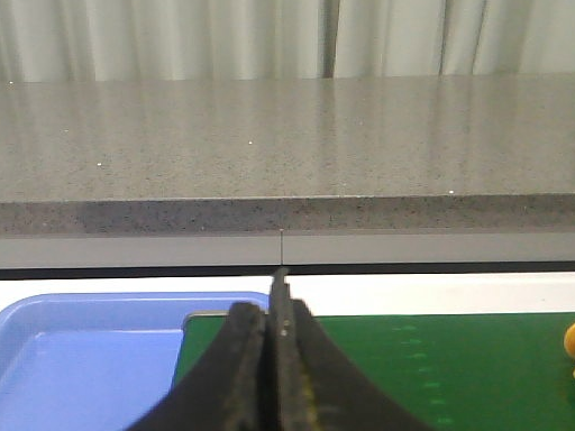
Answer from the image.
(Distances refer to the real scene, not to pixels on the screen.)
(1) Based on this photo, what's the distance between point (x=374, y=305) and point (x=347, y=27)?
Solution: 0.761 metres
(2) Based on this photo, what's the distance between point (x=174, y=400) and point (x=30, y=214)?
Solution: 0.565 metres
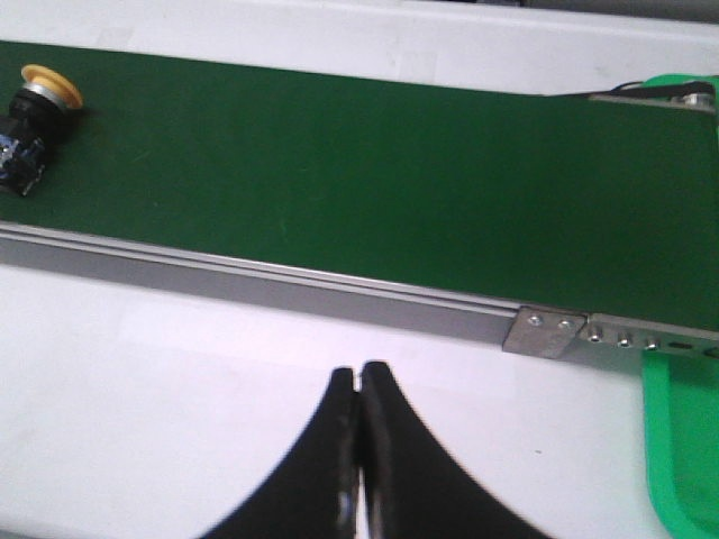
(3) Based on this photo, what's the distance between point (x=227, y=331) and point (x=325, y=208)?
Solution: 0.113 metres
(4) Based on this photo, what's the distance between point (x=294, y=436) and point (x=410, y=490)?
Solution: 0.282 metres
